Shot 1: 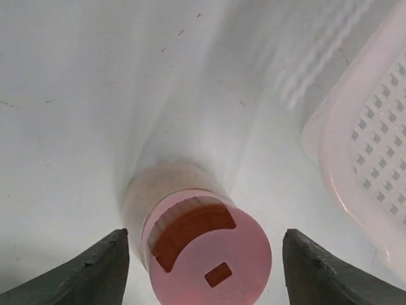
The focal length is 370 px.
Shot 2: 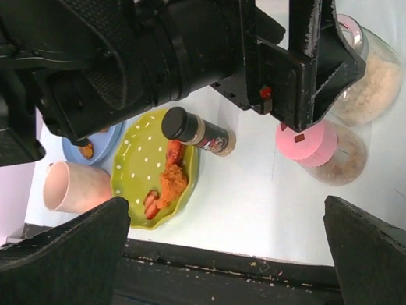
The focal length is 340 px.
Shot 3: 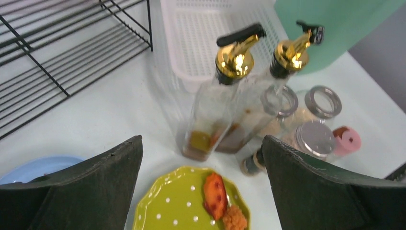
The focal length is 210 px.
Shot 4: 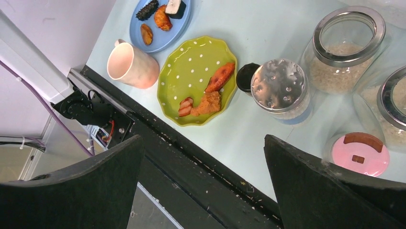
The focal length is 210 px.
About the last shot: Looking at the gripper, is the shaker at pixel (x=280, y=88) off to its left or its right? right
